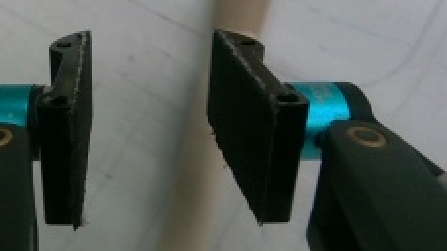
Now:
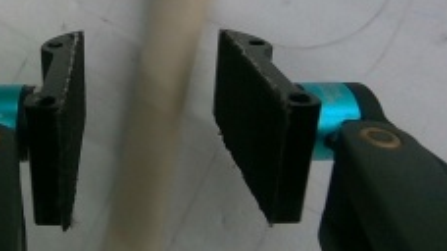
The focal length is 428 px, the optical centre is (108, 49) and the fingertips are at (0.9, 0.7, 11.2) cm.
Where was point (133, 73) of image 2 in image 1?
[189, 100]
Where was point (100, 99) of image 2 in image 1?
[159, 120]
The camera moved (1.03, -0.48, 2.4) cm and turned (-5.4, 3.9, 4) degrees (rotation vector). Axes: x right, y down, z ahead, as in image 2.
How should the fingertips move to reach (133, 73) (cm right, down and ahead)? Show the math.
In image 1: (189, 100)
Lens distortion: small
With the camera's turn undone = (189, 100) rotated by (5.4, -3.9, -4) degrees = (161, 54)
Parallax in x = 161 - 133 = 28 px
Pixels from centre = 161 - 108 = 53 px
Depth = (focal length * move right - pixels from centre * move ahead) / parallax = (428 * 1.03 - 53 * 2.4) / 28 = (440.84 - 127.2) / 28 = 313.64 / 28 = 11.2 cm
Right of the camera = (x - centre x) * depth / focal length = (133 - 108) * 11.2 / 428 = 0.7 cm
Down from the camera = (y - centre y) * depth / focal length = (73 - 49) * 11.2 / 428 = 0.6 cm
Offset = (right, down, depth) - fingertips = (0.7, 0.6, 11.2) - (0.9, 0.7, 11.2) = (-0.2, -0.1, 0.0) cm
If I closed now, would that point be between the fingertips? yes
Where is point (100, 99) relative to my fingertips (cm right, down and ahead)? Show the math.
In image 1: (159, 120)
Lens distortion: small
With the camera's turn undone = (159, 120) rotated by (5.4, -3.9, -4) degrees = (133, 76)
Parallax in x = 133 - 100 = 33 px
Pixels from centre = 133 - 108 = 25 px
Depth = (focal length * move right - pixels from centre * move ahead) / parallax = (428 * 1.03 - 25 * 2.4) / 33 = (440.84 - 60) / 33 = 380.84 / 33 = 11.5 cm
Right of the camera = (x - centre x) * depth / focal length = (100 - 108) * 11.5 / 428 = -0.2 cm
Down from the camera = (y - centre y) * depth / focal length = (99 - 49) * 11.5 / 428 = 1.3 cm
Offset = (right, down, depth) - fingertips = (-0.2, 1.3, 11.5) - (0.9, 0.7, 11.2) = (-1.1, 0.6, 0.3) cm
If I closed now, would that point be between the fingertips? yes
